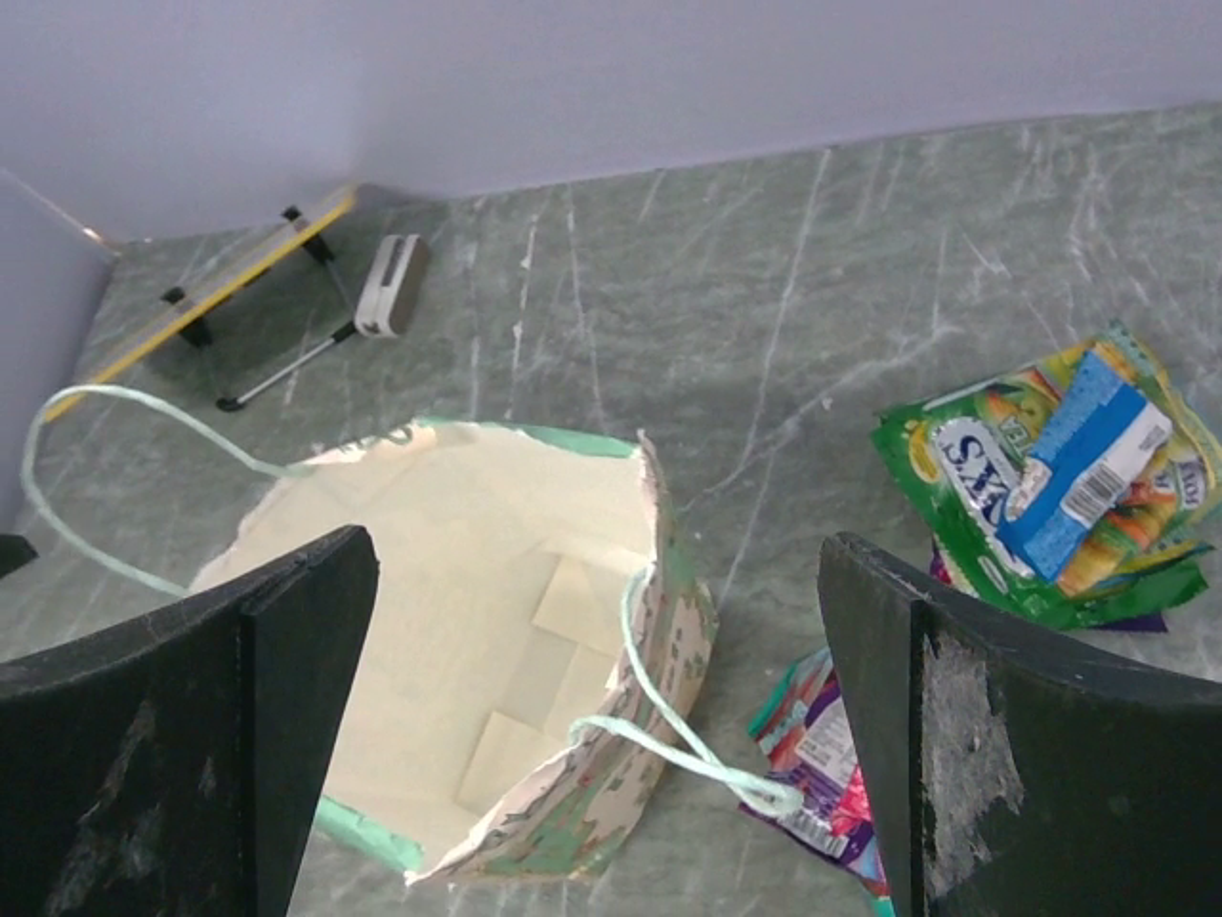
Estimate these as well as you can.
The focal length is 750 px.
Can u tell how long the small white block is
Answer in m. Reply in plain English.
About 0.105 m, I think.

Give an estimate of the distance between the blue-and-white packet at (1085, 459) and the green packet at (955, 469). Answer in m. Reply in plain English.
About 0.068 m, straight-line.

How wide is the small white block, so I know how far to open the claw, in m? Reply in plain English.
0.048 m, roughly.

Estimate the camera's range to the green packet at (955, 469). Answer in m. Reply in plain English.
About 0.435 m.

Any idea how far the small white block at (392, 287) is from the pink packet at (831, 755), in m? Reply in plain English.
Somewhere around 0.531 m.

